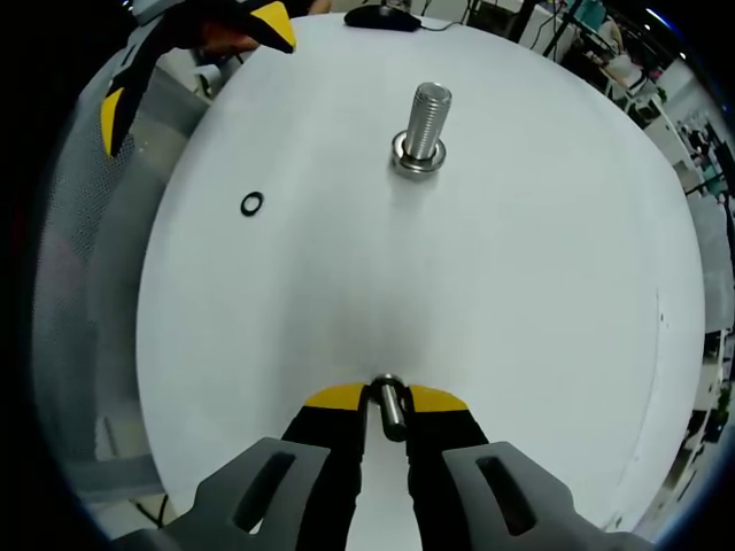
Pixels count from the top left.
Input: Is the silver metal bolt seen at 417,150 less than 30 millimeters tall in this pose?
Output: no
